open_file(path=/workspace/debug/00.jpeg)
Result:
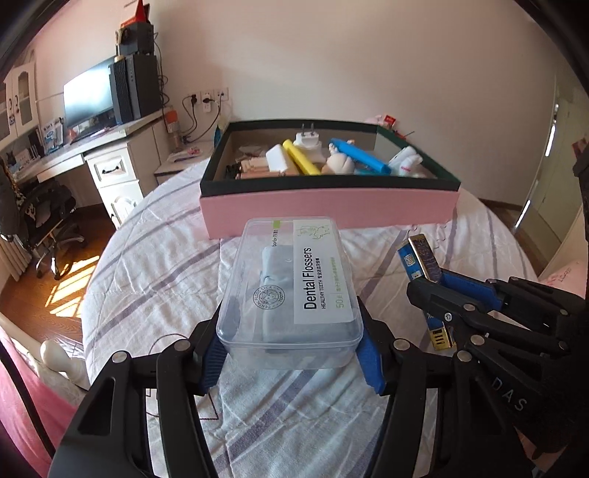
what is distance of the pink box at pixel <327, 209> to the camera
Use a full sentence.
The distance between the lens and the pink box at pixel <327, 209> is 20.5 cm.
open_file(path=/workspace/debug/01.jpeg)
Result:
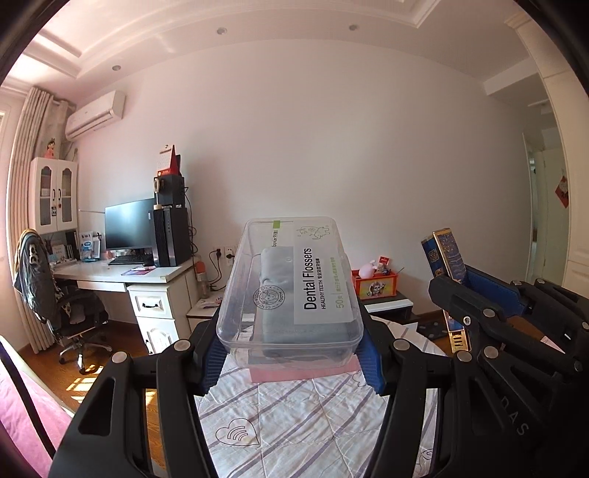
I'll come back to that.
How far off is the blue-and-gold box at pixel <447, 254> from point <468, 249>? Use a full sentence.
Point <468, 249> and the blue-and-gold box at pixel <447, 254> sit about 226.6 cm from each other.
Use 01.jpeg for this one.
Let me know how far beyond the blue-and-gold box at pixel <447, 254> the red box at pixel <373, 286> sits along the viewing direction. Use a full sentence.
Taking the blue-and-gold box at pixel <447, 254> as the reference, the red box at pixel <373, 286> is farther away by 135.4 cm.
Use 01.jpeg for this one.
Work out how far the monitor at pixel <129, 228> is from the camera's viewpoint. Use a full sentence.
The z-distance from the camera to the monitor at pixel <129, 228> is 141.1 cm.
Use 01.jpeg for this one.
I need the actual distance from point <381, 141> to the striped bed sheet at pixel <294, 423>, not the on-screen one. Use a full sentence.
From point <381, 141> to the striped bed sheet at pixel <294, 423> it is 182.7 cm.
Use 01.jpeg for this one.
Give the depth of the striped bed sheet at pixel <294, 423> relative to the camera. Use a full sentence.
The depth of the striped bed sheet at pixel <294, 423> is 27.8 cm.
